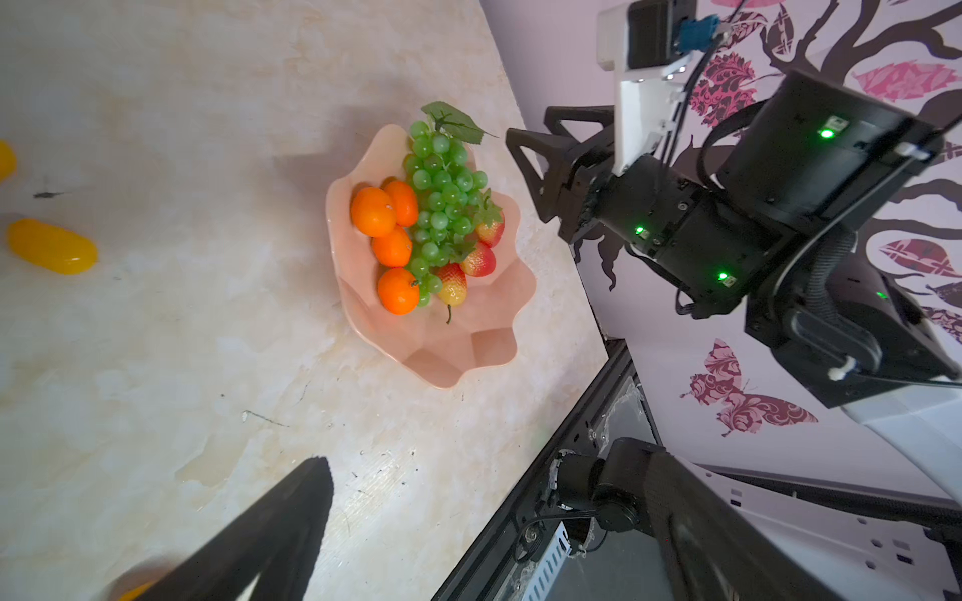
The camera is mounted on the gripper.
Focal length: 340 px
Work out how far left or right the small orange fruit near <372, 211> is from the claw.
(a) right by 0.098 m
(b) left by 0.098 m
(b)
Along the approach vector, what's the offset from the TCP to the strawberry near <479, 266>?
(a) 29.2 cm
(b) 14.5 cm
(a)
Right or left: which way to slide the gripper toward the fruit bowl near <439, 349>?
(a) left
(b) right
(a)
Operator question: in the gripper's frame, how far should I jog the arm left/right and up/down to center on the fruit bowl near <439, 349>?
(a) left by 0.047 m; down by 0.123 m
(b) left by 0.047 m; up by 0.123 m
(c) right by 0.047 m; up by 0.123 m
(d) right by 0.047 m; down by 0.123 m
(a)
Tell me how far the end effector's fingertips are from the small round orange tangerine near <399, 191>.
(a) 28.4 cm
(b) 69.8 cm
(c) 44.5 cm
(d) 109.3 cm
(a)
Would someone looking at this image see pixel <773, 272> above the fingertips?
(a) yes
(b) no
(a)
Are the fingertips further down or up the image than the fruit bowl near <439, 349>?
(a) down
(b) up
(a)
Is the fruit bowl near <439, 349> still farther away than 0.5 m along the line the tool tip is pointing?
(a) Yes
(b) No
(b)
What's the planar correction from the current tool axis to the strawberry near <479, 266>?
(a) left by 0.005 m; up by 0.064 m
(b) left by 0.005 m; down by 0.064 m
(b)
